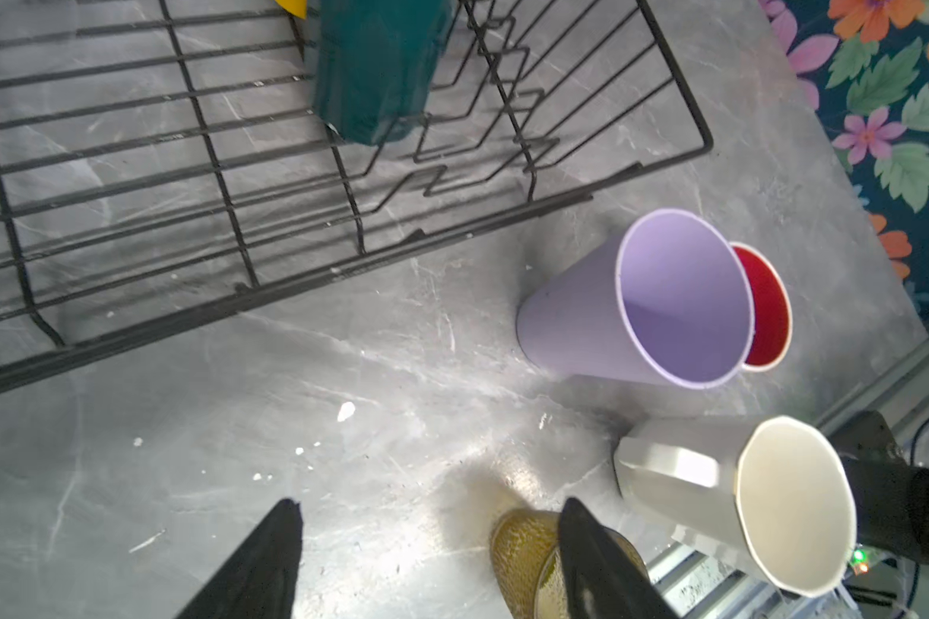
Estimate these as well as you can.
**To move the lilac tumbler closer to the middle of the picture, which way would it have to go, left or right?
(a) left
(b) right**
a

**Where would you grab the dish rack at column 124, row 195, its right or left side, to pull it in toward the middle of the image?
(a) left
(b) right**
b

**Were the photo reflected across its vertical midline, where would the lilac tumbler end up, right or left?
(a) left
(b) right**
a

